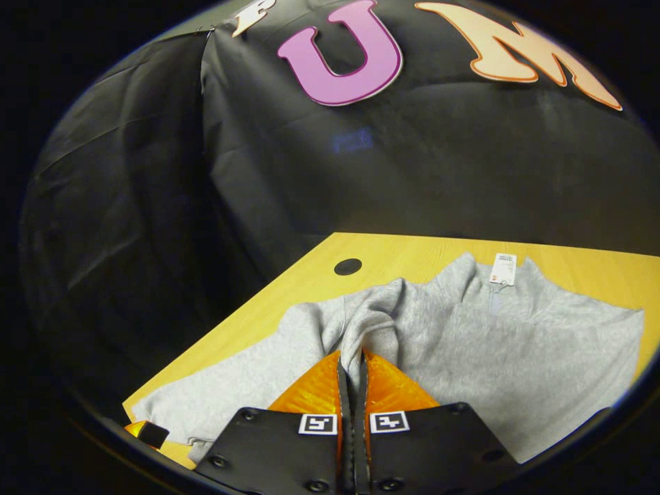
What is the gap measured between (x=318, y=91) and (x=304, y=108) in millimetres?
62

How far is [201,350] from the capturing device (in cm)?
33.1

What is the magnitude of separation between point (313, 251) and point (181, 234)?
0.548 m

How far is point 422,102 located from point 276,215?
1.729ft

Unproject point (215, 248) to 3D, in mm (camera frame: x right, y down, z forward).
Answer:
(-464, 0, 819)

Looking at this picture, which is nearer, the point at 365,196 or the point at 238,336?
the point at 238,336

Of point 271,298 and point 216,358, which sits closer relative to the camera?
point 216,358

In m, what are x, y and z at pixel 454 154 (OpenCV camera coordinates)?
(0.211, -0.187, 0.315)

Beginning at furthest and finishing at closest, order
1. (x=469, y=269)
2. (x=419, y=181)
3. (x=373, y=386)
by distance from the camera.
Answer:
(x=419, y=181) > (x=469, y=269) > (x=373, y=386)

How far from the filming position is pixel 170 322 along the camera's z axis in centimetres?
70.2

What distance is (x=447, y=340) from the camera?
19.1cm

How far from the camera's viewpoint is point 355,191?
491 mm

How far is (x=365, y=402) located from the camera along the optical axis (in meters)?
0.076

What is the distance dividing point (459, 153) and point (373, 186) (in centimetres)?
20.1

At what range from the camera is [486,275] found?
0.281 metres

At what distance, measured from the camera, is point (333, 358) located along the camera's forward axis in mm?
127

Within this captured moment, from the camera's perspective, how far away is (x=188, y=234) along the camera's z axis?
2.390 feet

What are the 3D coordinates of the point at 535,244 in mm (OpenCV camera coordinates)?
(408, -11, 306)

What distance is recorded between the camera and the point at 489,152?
27.1cm

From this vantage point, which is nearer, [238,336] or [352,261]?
[238,336]

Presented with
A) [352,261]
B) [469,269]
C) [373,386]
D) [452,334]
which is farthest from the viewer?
[352,261]

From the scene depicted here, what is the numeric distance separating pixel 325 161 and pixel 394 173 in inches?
6.46

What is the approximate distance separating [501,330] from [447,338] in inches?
2.73
